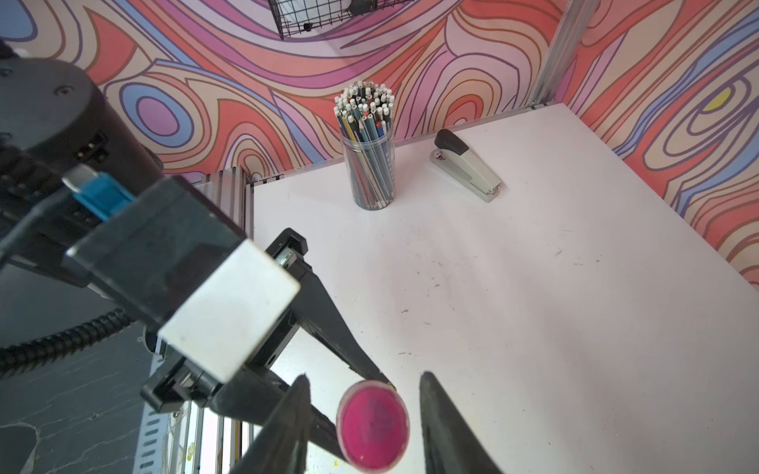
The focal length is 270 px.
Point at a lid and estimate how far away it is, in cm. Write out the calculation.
Location: (372, 425)
Edges: (336, 426), (409, 426)
Size in pixels = 409 - 336 = 73 px
Real size ≈ 3.2 cm
Distance = focal length * real size / size in pixels = 270 * 3.2 / 73 = 11.8 cm
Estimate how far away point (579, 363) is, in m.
0.345
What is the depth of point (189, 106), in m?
0.492
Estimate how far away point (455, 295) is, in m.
0.406
